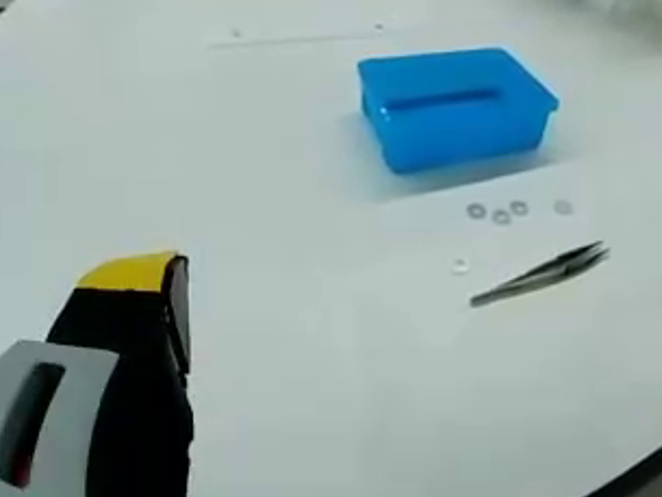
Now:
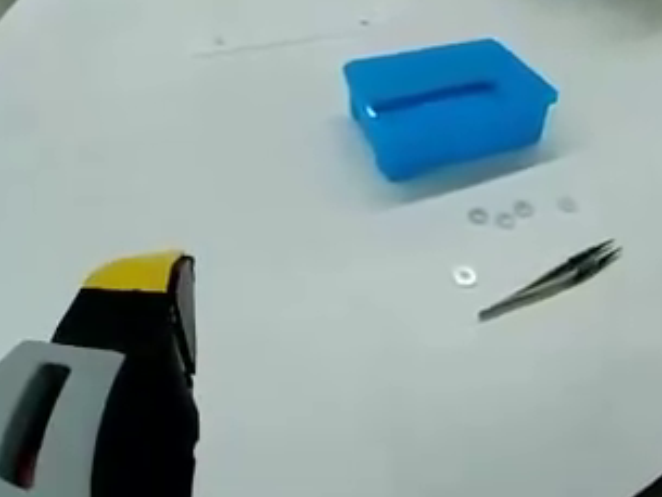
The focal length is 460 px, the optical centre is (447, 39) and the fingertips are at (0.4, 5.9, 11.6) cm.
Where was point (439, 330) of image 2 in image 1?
[433, 320]
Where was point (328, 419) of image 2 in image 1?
[320, 396]
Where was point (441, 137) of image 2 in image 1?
[447, 137]
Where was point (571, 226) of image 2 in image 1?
[565, 227]
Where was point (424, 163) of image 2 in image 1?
[429, 161]
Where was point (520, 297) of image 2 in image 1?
[510, 288]
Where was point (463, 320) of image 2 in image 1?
[456, 306]
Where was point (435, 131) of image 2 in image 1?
[441, 131]
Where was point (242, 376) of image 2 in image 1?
[236, 358]
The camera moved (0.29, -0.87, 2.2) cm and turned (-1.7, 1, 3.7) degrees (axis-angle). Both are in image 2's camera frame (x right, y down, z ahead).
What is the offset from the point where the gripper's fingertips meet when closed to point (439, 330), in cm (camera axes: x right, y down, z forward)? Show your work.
In image 1: (433, 320)
Lens distortion: too large to triangulate
Depth ≈ 24.4 cm
Right of the camera ≈ -0.5 cm
Down from the camera ≈ 18.1 cm
Offset = (right, down, depth) - fingertips = (-0.5, 18.1, 24.4) - (0.4, 5.9, 11.6) = (-0.9, 12.2, 12.8) cm
Would closing now pinch that exact spot? no
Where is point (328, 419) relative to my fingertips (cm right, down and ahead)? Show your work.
In image 1: (320, 396)
Lens distortion: too large to triangulate
Depth ≈ 18.2 cm
Right of the camera ≈ -6.5 cm
Down from the camera ≈ 20.9 cm
Offset = (right, down, depth) - fingertips = (-6.5, 20.9, 18.2) - (0.4, 5.9, 11.6) = (-6.9, 15.0, 6.6) cm
Would closing now pinch that exact spot? no
